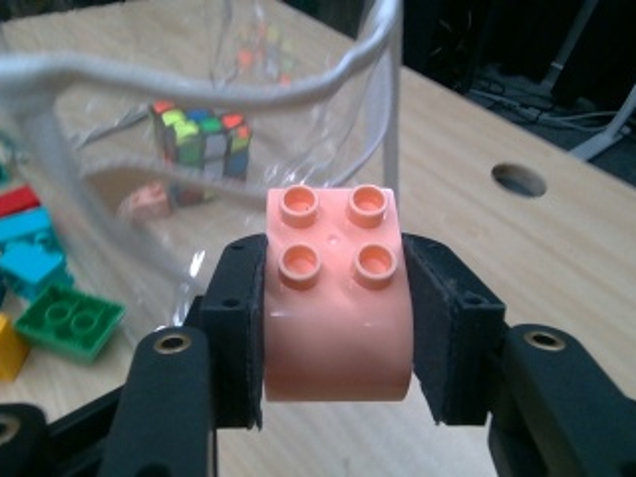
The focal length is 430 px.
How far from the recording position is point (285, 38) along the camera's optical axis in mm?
550

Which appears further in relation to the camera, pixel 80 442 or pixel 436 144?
pixel 436 144

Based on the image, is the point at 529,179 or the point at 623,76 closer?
the point at 529,179

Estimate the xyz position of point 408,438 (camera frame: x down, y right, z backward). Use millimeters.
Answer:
(105, 47, -228)

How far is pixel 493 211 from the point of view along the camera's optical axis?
1.200 ft

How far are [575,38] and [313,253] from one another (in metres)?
2.263

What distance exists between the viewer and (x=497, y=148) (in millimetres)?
436

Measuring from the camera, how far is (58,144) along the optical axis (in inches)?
4.22

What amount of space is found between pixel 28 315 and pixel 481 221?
32.1 centimetres

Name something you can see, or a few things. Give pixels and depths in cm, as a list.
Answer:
- pink brick [330,299]: 9.3 cm

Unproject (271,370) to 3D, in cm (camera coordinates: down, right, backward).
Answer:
(2.8, -1.0, -9.1)

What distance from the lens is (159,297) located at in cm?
26.7

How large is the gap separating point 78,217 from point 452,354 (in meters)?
0.301

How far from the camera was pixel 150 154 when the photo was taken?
1.192ft

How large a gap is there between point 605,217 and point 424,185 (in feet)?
0.515

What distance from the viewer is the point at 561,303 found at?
1.007 ft

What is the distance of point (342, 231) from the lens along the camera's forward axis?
0.359ft

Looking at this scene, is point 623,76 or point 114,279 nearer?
point 114,279
